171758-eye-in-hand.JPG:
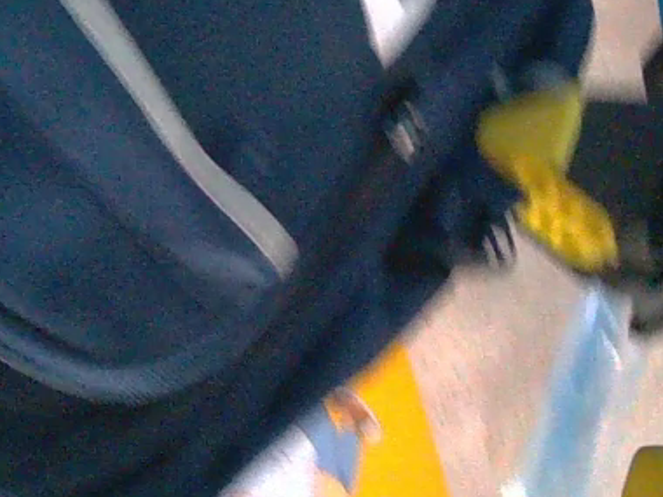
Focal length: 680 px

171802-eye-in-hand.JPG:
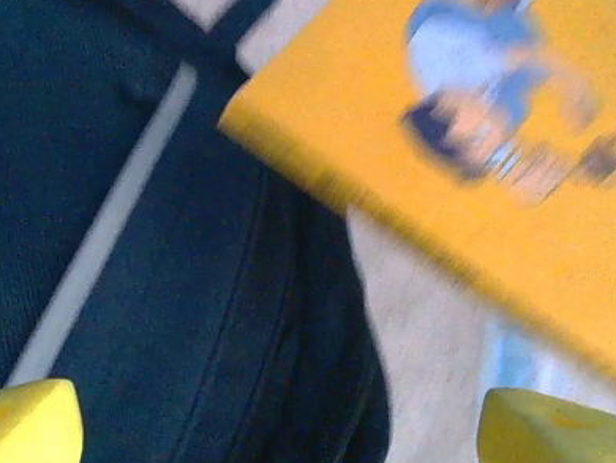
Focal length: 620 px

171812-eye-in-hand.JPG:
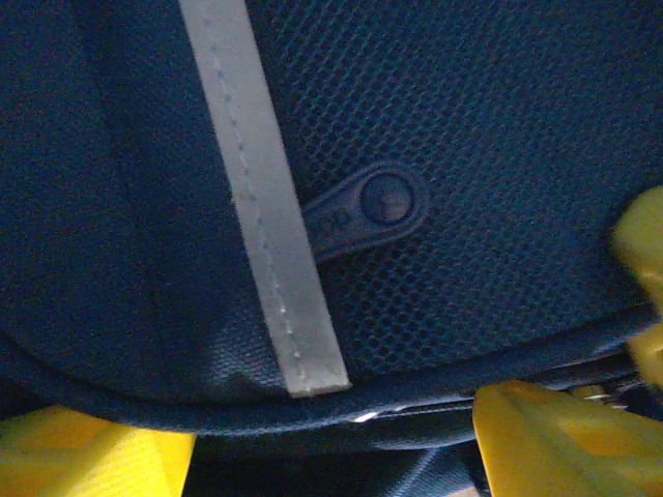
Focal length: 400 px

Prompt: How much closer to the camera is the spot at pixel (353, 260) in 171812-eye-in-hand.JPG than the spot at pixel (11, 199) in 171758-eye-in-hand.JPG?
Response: 4.7 cm

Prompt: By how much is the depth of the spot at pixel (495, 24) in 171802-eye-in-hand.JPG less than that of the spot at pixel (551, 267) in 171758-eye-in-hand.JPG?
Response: 15.6 cm

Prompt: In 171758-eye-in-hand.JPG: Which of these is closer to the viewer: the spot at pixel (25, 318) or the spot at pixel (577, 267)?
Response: the spot at pixel (25, 318)

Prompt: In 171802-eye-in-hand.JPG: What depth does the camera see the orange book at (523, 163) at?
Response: approximately 21.1 cm

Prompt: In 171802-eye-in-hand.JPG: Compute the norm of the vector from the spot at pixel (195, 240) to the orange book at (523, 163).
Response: approximately 12.6 cm

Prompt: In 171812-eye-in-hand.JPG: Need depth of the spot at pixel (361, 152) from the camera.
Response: approximately 6.9 cm

